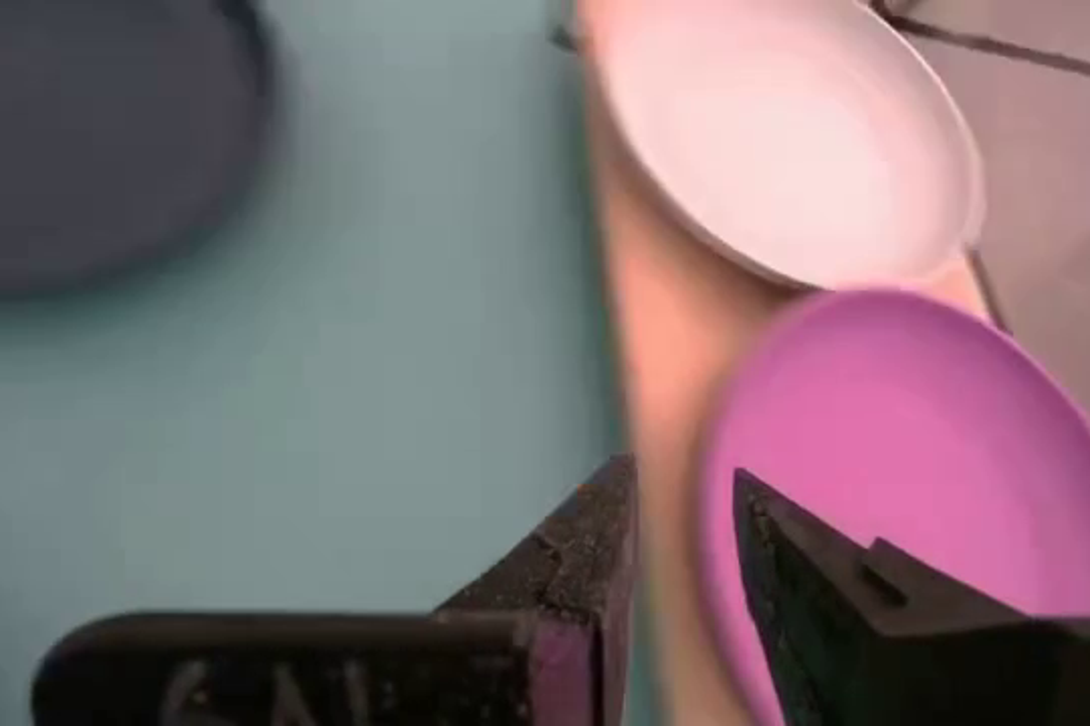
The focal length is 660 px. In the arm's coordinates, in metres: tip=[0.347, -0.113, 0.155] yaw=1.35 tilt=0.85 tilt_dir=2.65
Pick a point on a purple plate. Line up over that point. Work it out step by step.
Purple plate: pixel (895, 414)
Where the gripper would land: (513, 590)
Gap right in the picture ≈ 0.144 m
Gap up in the picture ≈ 0.068 m
Picture right, in the arm's axes = (cos(yaw), sin(yaw)) = (cos(1.35), sin(1.35)) = (0.219, 0.976)
Picture up, in the arm's axes = (-sin(yaw), cos(yaw)) = (-0.976, 0.219)
Move = gap right × picture right + gap up × picture up = 0.144 × (0.219, 0.976) + 0.068 × (-0.976, 0.219) = (-0.035, 0.155) m
Target = tip + move = (0.347, -0.113) + (-0.035, 0.155) = (0.312, 0.042) m
Length of the move = √((-0.035)² + 0.155²) = 0.159 m
Lined up before the move (within 0.02 m)? 0.159 ≥ 0.02, so no
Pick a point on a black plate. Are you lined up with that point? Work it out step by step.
Black plate: pixel (118, 87)
Where the gripper would land: (513, 590)
Gap right in the picture ≈ -0.181 m
Gap up in the picture ≈ 0.188 m
Picture right, in the arm's axes = (cos(yaw), sin(yaw)) = (cos(1.35), sin(1.35)) = (0.219, 0.976)
Picture up, in the arm's axes = (-sin(yaw), cos(yaw)) = (-0.976, 0.219)
Move = gap right × picture right + gap up × picture up = -0.181 × (0.219, 0.976) + 0.188 × (-0.976, 0.219) = (-0.223, -0.135) m
Target = tip + move = (0.347, -0.113) + (-0.223, -0.135) = (0.124, -0.248) m
Length of the move = √((-0.223)² + (-0.135)²) = 0.261 m
Lined up (within 0.02 m)? 0.261 ≥ 0.02, so no
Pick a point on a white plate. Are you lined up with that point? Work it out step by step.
White plate: pixel (796, 132)
Where the gripper would land: (513, 590)
Gap right in the picture ≈ 0.119 m
Gap up in the picture ≈ 0.218 m
Picture right, in the arm's axes = (cos(yaw), sin(yaw)) = (cos(1.35), sin(1.35)) = (0.219, 0.976)
Picture up, in the arm's axes = (-sin(yaw), cos(yaw)) = (-0.976, 0.219)
Move = gap right × picture right + gap up × picture up = 0.119 × (0.219, 0.976) + 0.218 × (-0.976, 0.219) = (-0.187, 0.164) m
Target = tip + move = (0.347, -0.113) + (-0.187, 0.164) = (0.160, 0.051) m
Length of the move = √((-0.187)² + 0.164²) = 0.249 m
Lined up (within 0.02 m)? 0.249 ≥ 0.02, so no
